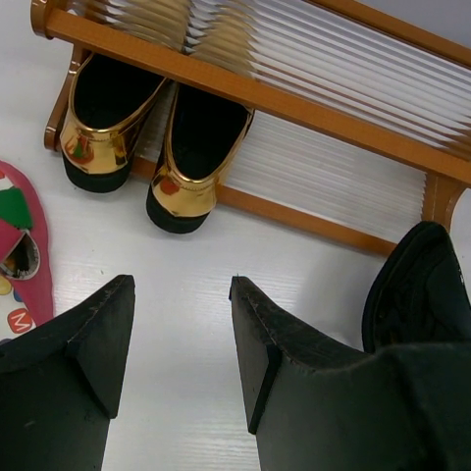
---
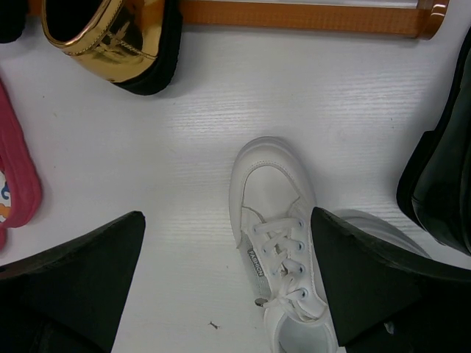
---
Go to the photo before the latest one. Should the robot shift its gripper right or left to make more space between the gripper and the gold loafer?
right
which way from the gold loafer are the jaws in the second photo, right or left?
right
